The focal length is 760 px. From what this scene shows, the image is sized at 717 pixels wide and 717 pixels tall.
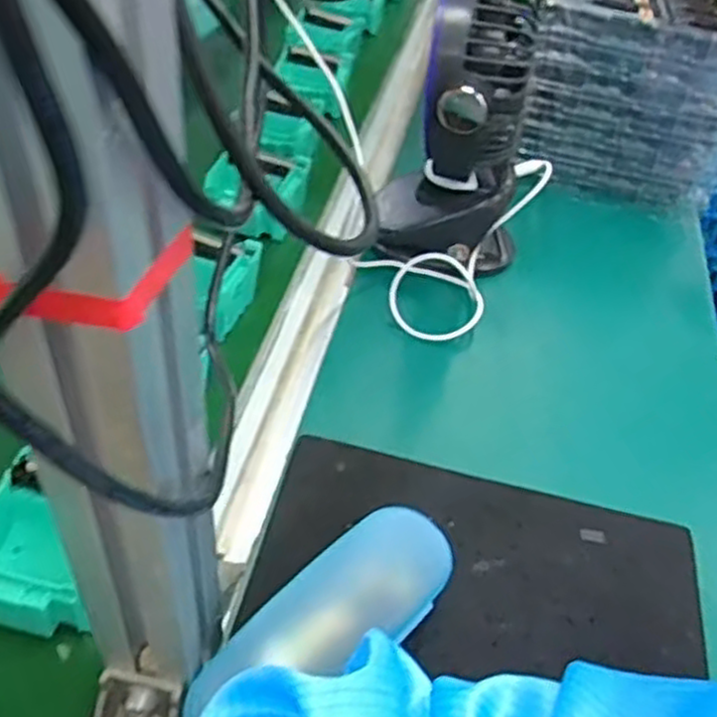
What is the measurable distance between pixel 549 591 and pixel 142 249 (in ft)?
1.08

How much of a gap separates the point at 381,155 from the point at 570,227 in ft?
0.64

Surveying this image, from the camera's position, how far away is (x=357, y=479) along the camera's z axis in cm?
46.4

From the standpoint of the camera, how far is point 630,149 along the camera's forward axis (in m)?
0.69

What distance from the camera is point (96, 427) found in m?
0.22

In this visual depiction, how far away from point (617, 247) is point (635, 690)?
0.51 meters

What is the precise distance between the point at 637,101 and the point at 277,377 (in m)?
0.41

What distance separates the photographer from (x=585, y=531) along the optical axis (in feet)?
1.49

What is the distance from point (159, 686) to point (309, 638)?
0.07 m

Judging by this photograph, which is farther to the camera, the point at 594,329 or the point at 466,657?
the point at 594,329

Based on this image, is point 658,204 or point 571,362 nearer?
point 571,362

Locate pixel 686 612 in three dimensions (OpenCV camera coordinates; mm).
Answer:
(188, 145, 430)

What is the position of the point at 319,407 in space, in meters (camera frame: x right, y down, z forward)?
(-0.026, 0.033, 0.515)

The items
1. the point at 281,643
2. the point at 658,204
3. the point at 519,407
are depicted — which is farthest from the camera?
the point at 658,204

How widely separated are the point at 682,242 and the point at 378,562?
464 mm

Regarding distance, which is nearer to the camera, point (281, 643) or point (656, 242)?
point (281, 643)

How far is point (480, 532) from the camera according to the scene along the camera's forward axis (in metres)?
0.45

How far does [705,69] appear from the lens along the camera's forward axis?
62.8 centimetres

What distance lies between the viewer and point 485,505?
18.10 inches

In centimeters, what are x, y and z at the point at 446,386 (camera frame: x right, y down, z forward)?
(6.3, 2.0, 54.0)

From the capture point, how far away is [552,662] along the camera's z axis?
40.2 centimetres

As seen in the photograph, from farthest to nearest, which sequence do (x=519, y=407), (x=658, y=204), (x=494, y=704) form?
(x=658, y=204) → (x=519, y=407) → (x=494, y=704)

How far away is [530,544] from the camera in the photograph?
44.5cm
